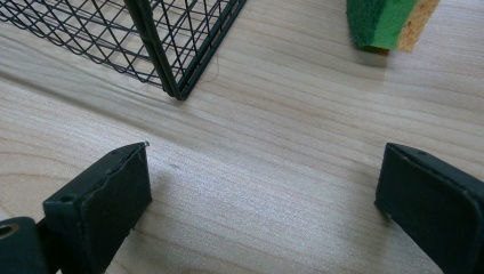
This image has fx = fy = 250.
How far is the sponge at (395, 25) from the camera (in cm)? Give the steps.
Physical size ~ 3.5 cm
Edges: (349, 25), (424, 25)
Size in pixels = 424 - 349 = 75 px
Distance = focal length * physical size / size in pixels = 250 * 3.5 / 75 = 11.7 cm
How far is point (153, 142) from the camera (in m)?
0.109
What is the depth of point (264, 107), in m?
0.116
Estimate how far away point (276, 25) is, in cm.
13.9
